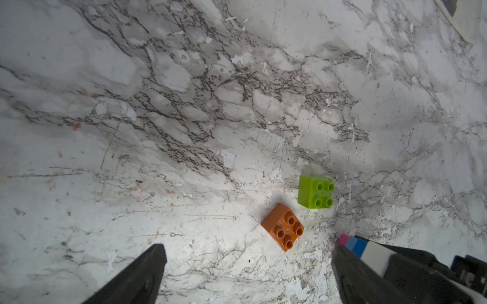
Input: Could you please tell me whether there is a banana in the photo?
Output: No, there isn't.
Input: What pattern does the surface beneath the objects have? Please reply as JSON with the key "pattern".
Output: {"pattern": "marble veining"}
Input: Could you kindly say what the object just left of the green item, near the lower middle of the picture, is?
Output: An orange toy brick
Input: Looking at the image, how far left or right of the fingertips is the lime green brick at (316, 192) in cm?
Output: right: 7.7 centimeters
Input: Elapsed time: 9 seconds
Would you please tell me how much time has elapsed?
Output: The elapsed time is 9 seconds.
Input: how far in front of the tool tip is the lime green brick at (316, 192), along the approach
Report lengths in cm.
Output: 8.7 centimeters
